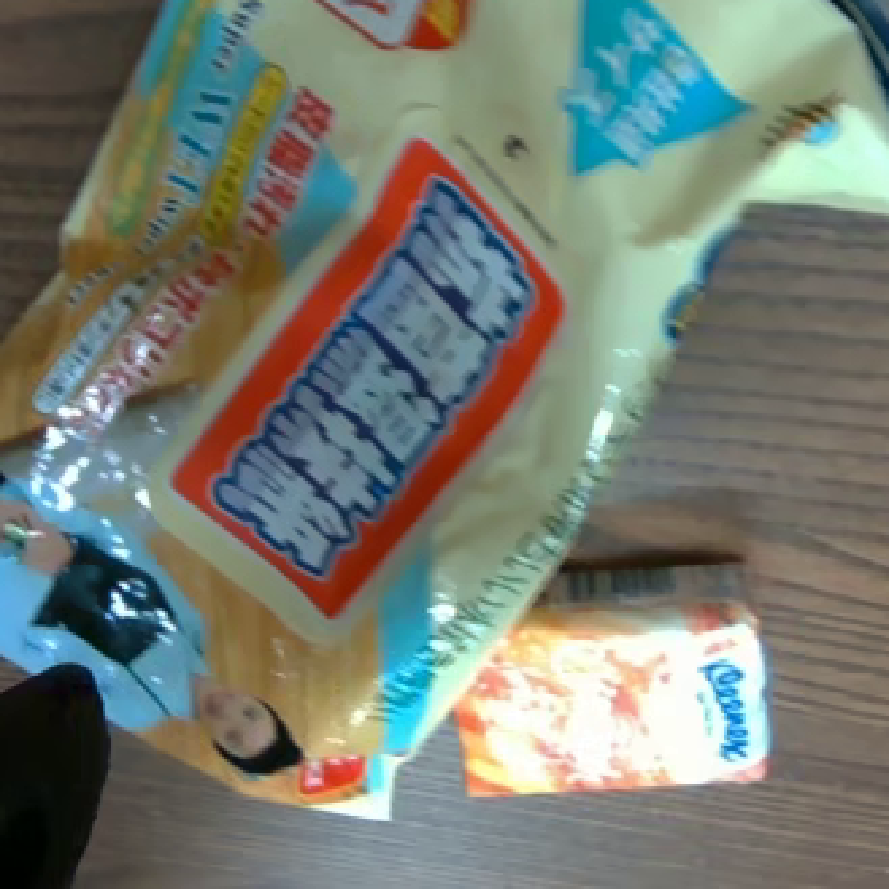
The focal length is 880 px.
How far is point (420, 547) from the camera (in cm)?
16.2
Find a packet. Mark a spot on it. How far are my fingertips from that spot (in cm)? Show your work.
Where the fingertips would meet: at (540, 715), depth ≈ 9.5 cm
Packet: at (614, 701), depth ≈ 20.0 cm
Ahead = object depth - fingertip depth = 20.0 - 9.5 = 10.5 cm
Right of the fingertips ≈ 1.6 cm
Down from the fingertips ≈ 3.4 cm
Distance = √(ahead² + right² + down²) = √(10.5² + 1.6² + 3.4²) = 11.2 cm
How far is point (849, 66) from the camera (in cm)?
13.2
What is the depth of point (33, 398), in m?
0.160
